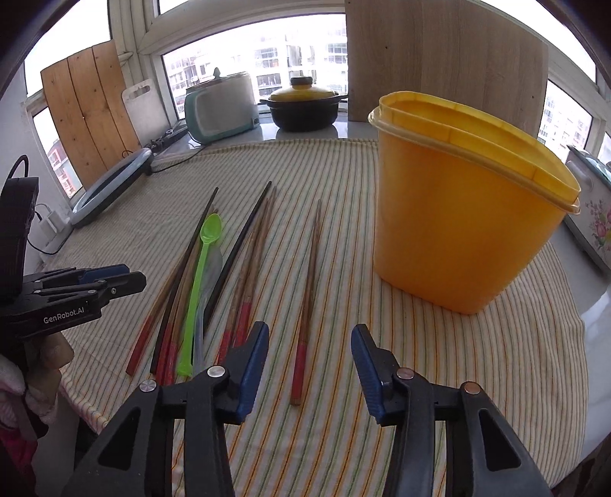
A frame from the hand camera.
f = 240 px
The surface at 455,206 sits 105 mm from the camera.
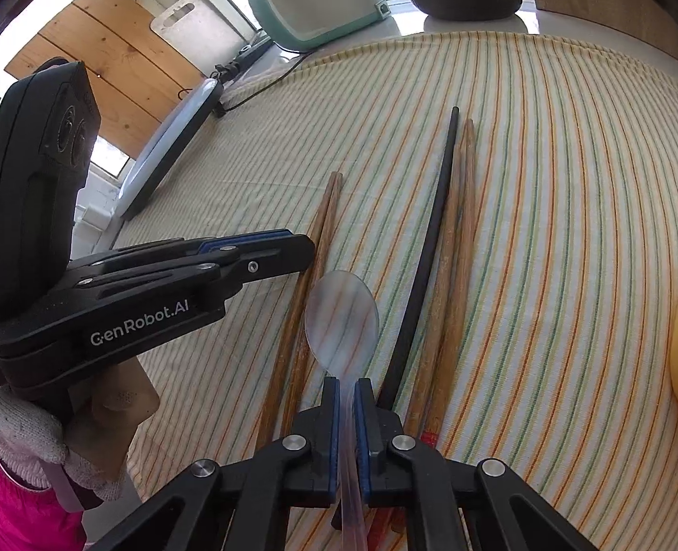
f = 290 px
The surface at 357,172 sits 173 mm from the camera.
